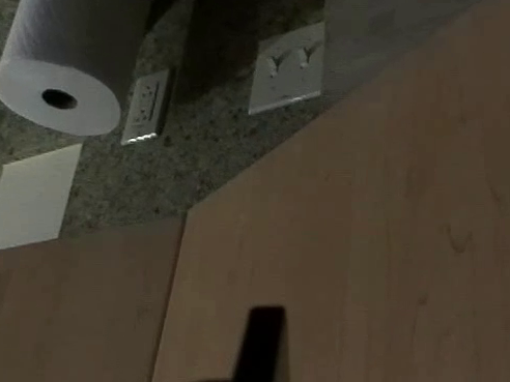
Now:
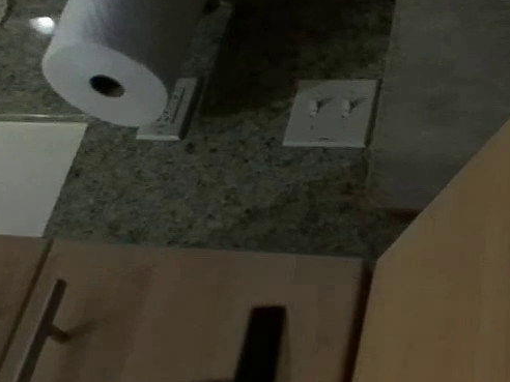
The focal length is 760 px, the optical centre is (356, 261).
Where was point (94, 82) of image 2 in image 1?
[47, 98]
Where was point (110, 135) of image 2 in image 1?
[101, 147]
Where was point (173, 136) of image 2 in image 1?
[151, 133]
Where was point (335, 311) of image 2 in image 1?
[154, 276]
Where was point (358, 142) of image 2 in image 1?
[316, 91]
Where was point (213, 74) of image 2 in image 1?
[184, 60]
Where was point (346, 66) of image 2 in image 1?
[303, 13]
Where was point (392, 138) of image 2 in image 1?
[339, 75]
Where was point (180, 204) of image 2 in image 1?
[162, 199]
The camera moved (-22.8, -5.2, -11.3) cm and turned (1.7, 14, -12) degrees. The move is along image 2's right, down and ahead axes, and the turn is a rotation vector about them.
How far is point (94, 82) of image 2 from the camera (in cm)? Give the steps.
Same point in image 1: (47, 98)
Lens distortion: small
With the camera's turn undone = (47, 98) rotated by (-1.7, -14, 12) degrees = (-147, 11)
Shift in x = -147 - 94 = -241 px
Pixels from centre = -147 - 356 = -503 px
Depth = (focal length × move right - pixels from centre × move ahead) / shift = (760 × (-22.8) - (-503) × (-11.3)) / (-241) = (-17328 - 5683.9) / (-241) = -23011.9 / (-241) = 95.5 cm
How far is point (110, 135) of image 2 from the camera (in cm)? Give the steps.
Same point in image 1: (101, 147)
Lens distortion: small
With the camera's turn undone = (101, 147) rotated by (-1.7, -14, 12) degrees = (-93, 81)
Shift in x = -93 - 110 = -203 px
Pixels from centre = -93 - 356 = -449 px
Depth = (focal length × move right - pixels from centre × move ahead) / shift = (760 × (-22.8) - (-449) × (-11.3)) / (-203) = (-17328 - 5073.7) / (-203) = -22401.7 / (-203) = 110.4 cm
